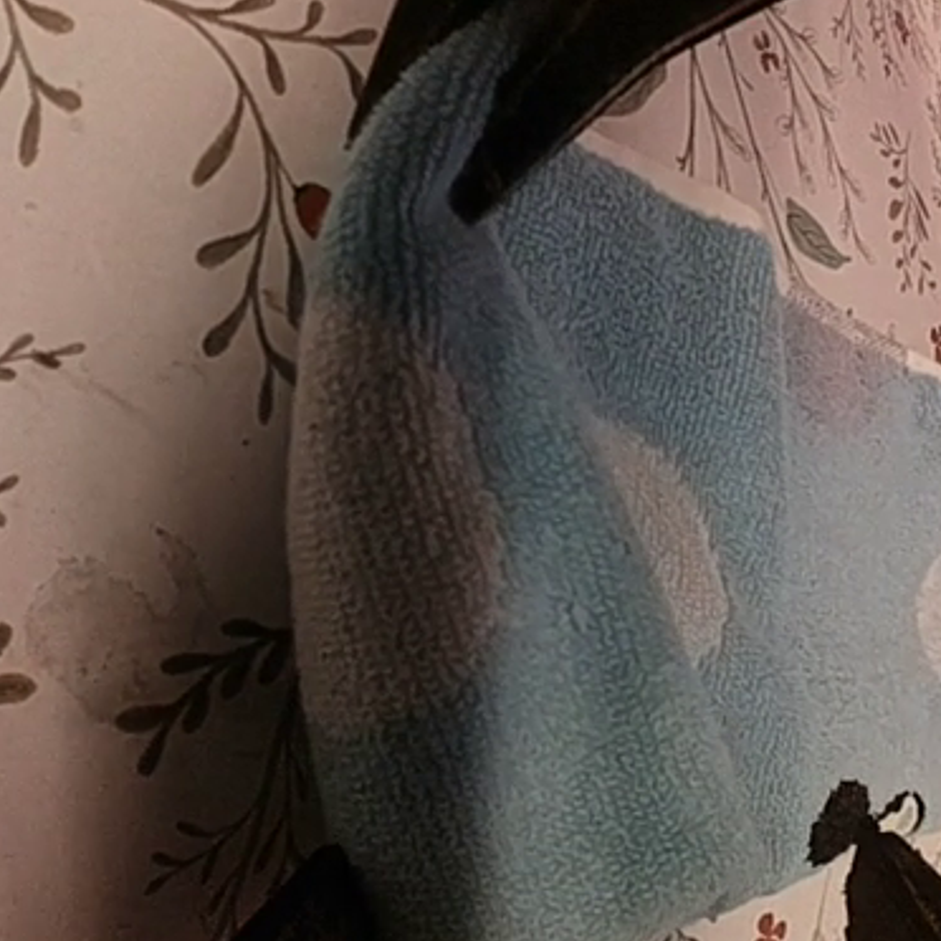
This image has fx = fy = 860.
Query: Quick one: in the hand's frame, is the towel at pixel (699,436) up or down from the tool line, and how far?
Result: It's 2.5 centimeters up in the gripper's frame.
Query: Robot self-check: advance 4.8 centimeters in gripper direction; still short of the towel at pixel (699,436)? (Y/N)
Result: Y.
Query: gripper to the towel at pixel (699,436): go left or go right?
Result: Easy: right.
